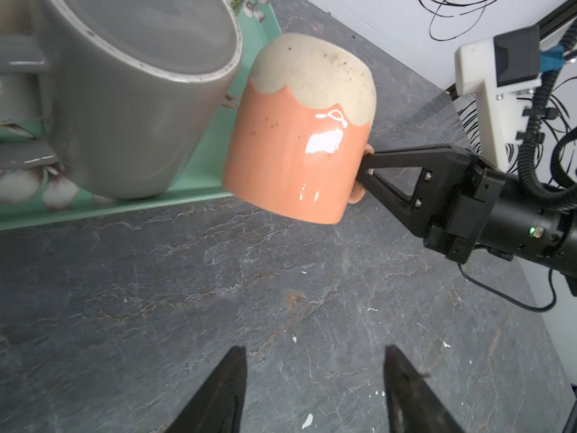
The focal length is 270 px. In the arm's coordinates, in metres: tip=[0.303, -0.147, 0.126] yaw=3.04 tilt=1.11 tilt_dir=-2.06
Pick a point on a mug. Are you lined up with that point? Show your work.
Mug: at (306, 112)
Where the gripper would land if lowered straight down: (199, 364)
Error right in the picture: about 0.003 m
Error up in the picture: about 0.120 m
Picture right, in the arm's axes = (cos(yaw), sin(yaw)) = (cos(3.04), sin(3.04)) = (-0.995, 0.101)
Picture up, in the arm's axes = (-sin(yaw), cos(yaw)) = (-0.101, -0.995)
Move = error right * picture right + error up * picture up = 0.003 * (-0.995, 0.101) + 0.120 * (-0.101, -0.995) = (-0.015, -0.119) m
New position = tip + move = (0.303, -0.147) + (-0.015, -0.119) = (0.288, -0.266) m
Distance to move = sqrt((-0.015)^2 + (-0.119)^2) = 0.120 m
Lined up (within 0.02 m)? 0.120 >= 0.02, so no
